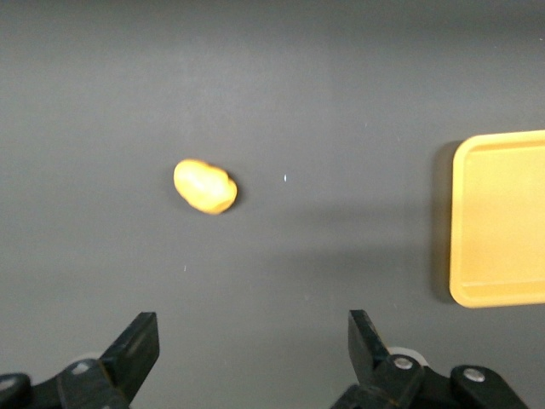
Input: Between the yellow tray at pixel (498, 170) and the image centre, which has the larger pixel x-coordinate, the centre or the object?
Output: the object
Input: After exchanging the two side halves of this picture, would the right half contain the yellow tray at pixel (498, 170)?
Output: no
